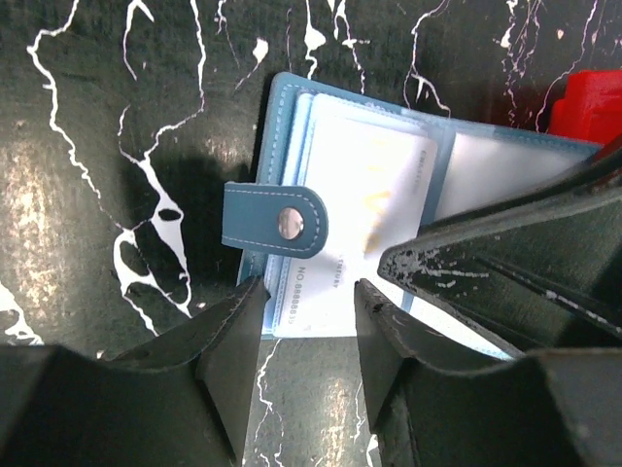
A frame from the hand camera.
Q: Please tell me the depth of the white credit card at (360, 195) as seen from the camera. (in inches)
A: approximately 5.8 inches
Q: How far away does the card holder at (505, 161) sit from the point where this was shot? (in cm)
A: approximately 15.8 centimetres
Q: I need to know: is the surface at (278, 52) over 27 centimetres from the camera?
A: no
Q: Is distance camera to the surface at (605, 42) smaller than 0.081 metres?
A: no
